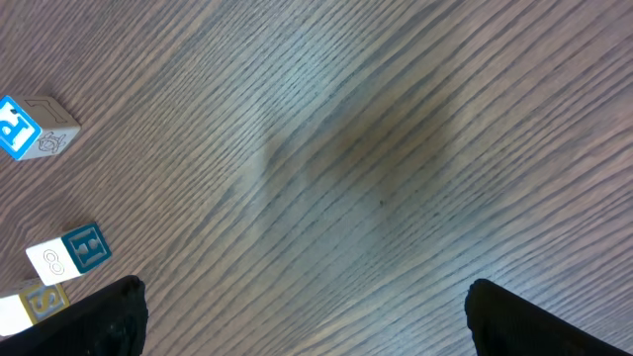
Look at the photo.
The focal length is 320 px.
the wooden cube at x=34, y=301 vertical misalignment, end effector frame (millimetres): down: 114
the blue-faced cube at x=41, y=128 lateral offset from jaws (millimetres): left: 176
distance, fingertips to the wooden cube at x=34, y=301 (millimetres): 263
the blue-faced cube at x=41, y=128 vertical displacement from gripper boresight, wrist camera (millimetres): up: 15
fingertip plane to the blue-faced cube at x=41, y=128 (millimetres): 125
